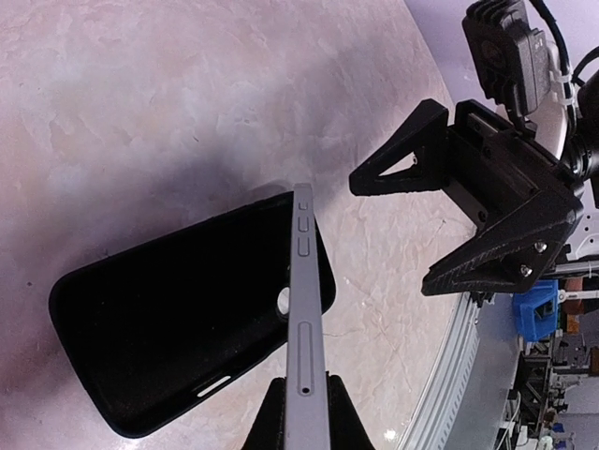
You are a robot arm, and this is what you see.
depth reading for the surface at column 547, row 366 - 2490 mm
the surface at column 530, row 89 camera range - 114 mm
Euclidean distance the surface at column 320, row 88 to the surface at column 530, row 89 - 159 mm
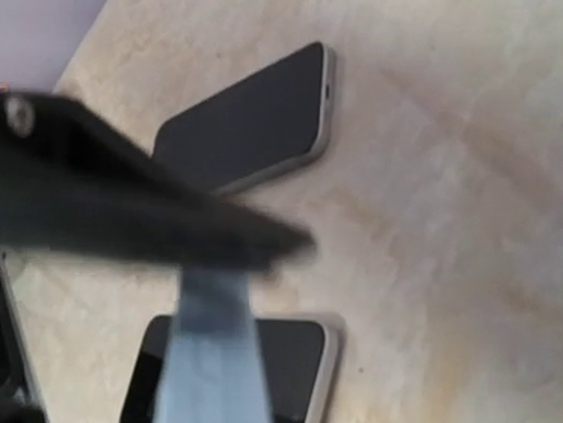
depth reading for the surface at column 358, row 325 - 321 mm
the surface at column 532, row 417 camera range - 248 mm
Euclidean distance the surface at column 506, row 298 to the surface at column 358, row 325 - 70 mm
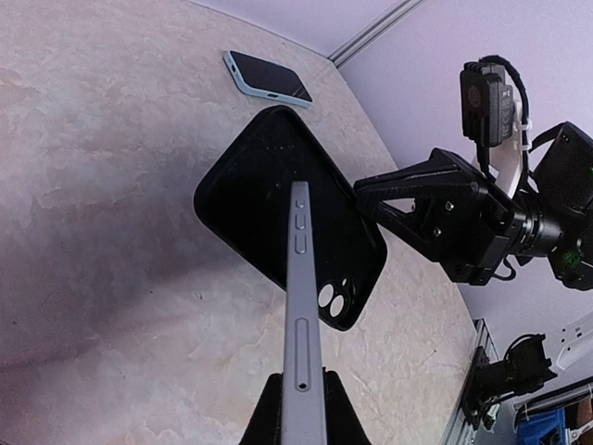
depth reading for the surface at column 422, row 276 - 507 mm
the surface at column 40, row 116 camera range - 176 mm
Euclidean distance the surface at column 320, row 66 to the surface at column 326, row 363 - 578 mm
